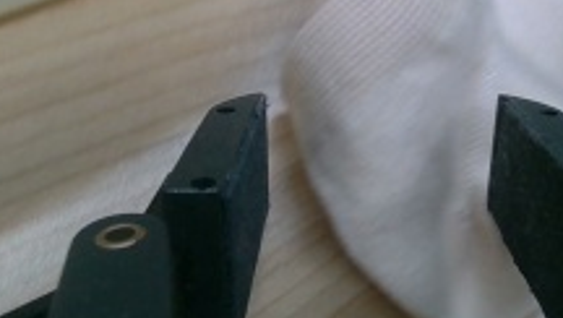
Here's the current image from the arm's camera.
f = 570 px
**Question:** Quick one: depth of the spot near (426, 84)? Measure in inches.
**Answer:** 3.7 in

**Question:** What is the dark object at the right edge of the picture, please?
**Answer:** A gripper finger

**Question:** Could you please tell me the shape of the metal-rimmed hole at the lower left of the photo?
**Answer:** Round

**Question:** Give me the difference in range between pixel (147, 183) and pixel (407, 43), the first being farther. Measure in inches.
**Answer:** 0.8 in

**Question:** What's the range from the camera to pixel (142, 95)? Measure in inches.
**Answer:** 4.7 in

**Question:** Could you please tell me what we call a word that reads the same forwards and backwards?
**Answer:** A palindrome

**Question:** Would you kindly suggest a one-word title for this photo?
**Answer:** Reaching

